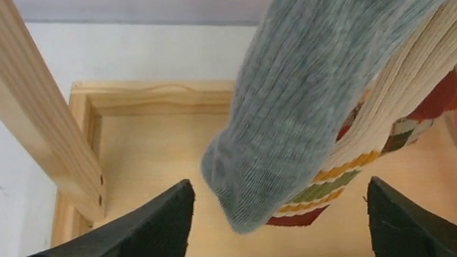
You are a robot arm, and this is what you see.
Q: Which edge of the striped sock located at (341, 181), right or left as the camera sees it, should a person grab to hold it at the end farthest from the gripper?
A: right
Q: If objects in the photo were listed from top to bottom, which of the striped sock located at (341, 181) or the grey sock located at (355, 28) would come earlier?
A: the grey sock
